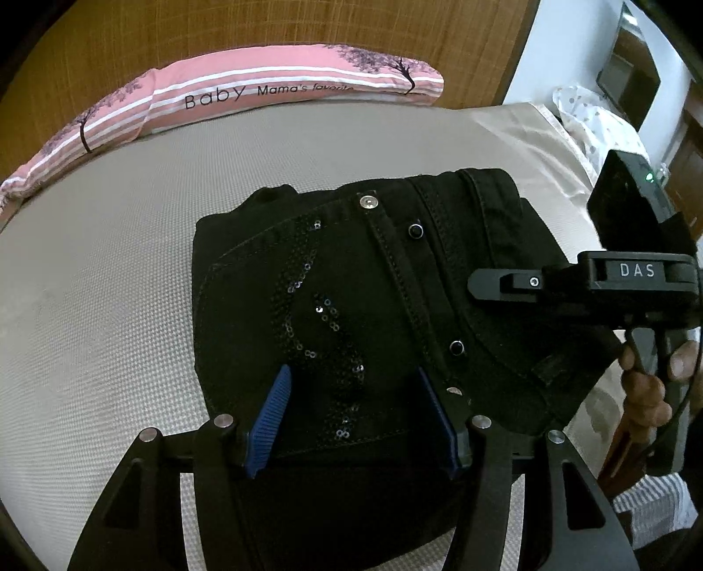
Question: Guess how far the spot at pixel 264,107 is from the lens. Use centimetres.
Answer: ~34.4 cm

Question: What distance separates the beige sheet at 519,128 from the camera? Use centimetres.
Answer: ~57.8 cm

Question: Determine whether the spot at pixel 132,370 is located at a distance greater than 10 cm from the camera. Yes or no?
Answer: yes

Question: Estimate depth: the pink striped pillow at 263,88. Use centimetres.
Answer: ~30.7 cm

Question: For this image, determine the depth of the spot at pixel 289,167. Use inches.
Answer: ~9.8 in

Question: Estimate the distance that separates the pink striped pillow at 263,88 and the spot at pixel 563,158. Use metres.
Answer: ~0.832 m

